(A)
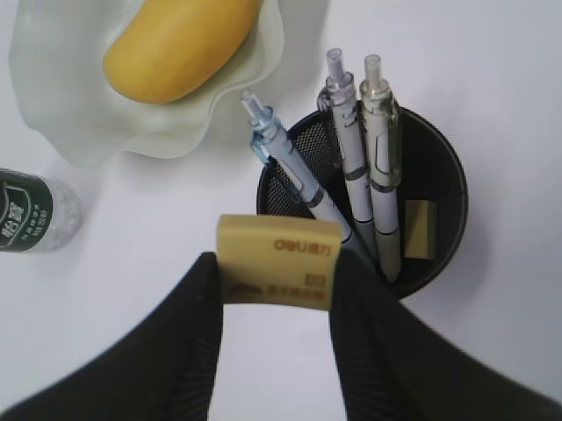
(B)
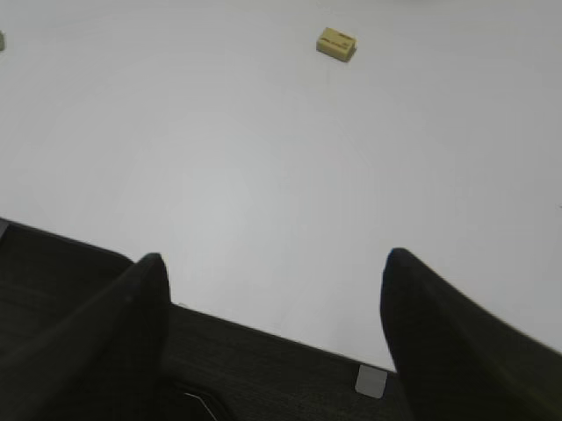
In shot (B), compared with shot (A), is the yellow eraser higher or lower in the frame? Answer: higher
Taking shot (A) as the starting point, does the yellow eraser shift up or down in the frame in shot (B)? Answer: up
